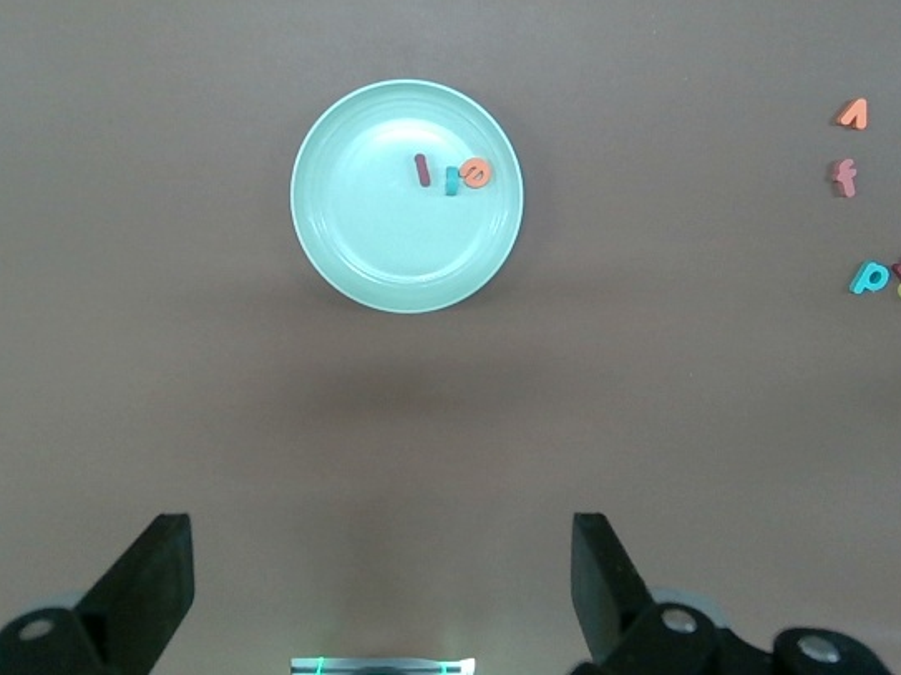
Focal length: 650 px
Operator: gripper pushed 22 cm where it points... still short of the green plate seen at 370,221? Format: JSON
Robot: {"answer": true}
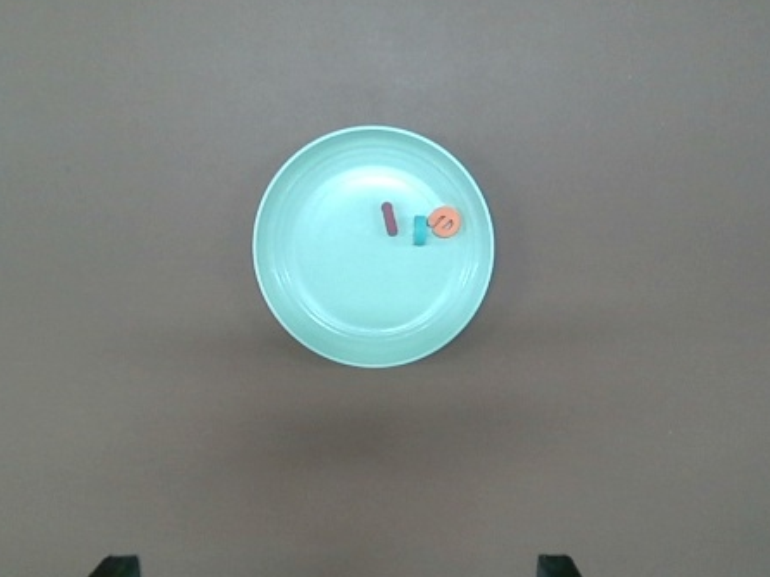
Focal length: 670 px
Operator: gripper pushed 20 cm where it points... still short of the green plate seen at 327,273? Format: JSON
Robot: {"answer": true}
